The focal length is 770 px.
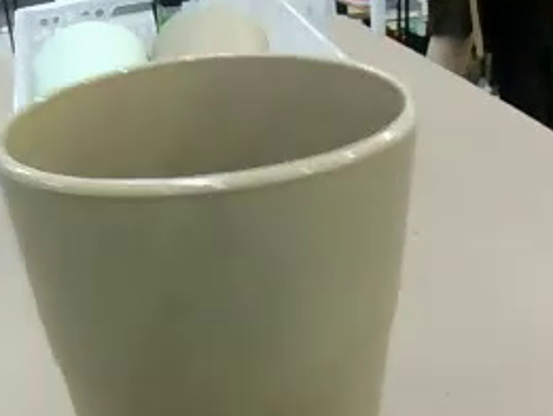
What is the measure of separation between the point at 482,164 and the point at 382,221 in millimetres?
415

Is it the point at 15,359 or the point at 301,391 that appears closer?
the point at 301,391

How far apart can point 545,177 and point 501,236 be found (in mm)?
102

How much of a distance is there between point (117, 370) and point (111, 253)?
2.8cm

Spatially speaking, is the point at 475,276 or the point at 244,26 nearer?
the point at 475,276

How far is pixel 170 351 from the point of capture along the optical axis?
135 millimetres

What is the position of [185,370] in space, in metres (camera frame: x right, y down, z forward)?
(-0.016, 0.029, 0.137)

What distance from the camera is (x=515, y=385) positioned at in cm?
31.8

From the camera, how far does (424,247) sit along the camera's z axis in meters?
0.429

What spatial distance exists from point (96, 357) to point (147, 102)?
7.3cm

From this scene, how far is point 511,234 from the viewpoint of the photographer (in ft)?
1.439

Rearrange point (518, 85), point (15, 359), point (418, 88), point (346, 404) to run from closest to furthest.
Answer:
point (346, 404)
point (15, 359)
point (418, 88)
point (518, 85)

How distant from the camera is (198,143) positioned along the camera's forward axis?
7.81 inches

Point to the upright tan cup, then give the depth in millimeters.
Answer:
(206,357), 136 millimeters

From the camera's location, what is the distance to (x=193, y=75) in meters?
0.192

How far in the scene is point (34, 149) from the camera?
0.534 ft

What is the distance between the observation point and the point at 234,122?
19.7 centimetres

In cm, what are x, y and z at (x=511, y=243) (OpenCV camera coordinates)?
(13.5, 1.7, 42.9)
